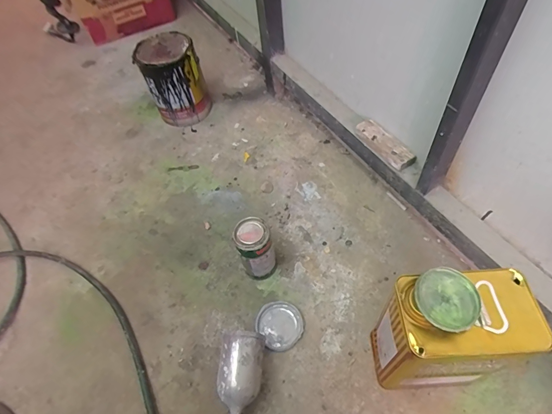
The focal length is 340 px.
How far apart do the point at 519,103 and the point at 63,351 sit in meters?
0.91

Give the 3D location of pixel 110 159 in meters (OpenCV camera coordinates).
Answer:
(-0.486, -0.141, 1.024)

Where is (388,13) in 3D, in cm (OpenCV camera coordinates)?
(20.1, -34.5, 60.4)

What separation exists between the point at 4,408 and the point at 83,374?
0.15 meters

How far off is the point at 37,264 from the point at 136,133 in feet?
1.60

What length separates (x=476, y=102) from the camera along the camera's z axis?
0.51 m

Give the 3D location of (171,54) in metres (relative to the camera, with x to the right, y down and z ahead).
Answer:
(-0.283, -0.414, 0.935)

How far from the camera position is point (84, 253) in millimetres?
836

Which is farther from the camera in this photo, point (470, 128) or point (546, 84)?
point (470, 128)

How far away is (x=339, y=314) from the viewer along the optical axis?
685mm

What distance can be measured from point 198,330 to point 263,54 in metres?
0.78

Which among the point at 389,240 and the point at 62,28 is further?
the point at 62,28

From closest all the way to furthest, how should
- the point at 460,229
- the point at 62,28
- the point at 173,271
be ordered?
the point at 460,229
the point at 173,271
the point at 62,28

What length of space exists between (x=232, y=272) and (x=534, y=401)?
0.60m

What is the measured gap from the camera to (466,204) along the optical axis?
0.64 metres

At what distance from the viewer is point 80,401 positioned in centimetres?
64.4

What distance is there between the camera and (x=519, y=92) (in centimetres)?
45.9

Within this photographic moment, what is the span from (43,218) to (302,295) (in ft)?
2.41

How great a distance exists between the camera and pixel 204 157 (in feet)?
3.26

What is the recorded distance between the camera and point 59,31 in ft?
4.56

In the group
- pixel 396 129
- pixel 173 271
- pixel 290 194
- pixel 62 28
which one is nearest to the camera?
pixel 396 129

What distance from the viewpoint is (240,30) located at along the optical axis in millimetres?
1134

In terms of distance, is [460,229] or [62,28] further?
[62,28]
